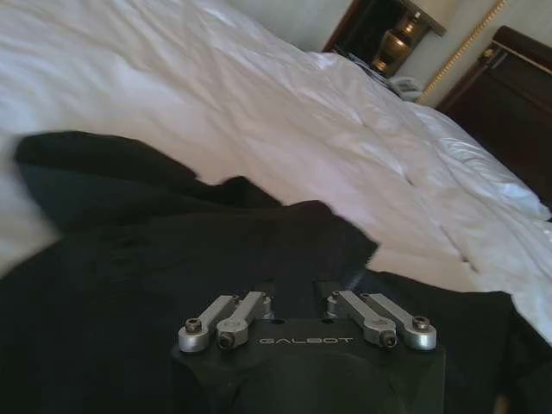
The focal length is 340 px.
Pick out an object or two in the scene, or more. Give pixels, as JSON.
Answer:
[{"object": "coat", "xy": [128, 285]}]

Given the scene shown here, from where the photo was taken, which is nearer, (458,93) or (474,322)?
(474,322)

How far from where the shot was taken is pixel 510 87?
5.851 ft

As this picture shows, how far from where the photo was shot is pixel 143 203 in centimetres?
27.9

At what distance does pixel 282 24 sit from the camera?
3.296 metres

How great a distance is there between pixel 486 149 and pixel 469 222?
4.218ft

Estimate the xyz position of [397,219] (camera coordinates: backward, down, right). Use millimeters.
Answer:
(-682, 16, 239)

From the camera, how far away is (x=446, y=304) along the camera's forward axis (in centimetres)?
51.7

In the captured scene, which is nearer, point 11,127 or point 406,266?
point 11,127

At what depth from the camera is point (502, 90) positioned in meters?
1.814

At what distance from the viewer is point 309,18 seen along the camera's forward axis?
3316mm

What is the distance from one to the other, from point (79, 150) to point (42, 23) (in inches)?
12.30

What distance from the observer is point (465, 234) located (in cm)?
76.5

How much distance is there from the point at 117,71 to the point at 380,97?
107.5 centimetres

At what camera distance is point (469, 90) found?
197.3 cm

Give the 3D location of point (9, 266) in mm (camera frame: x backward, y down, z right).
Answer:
(-250, 40, -200)

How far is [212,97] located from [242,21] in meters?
0.822

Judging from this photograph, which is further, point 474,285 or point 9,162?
point 474,285
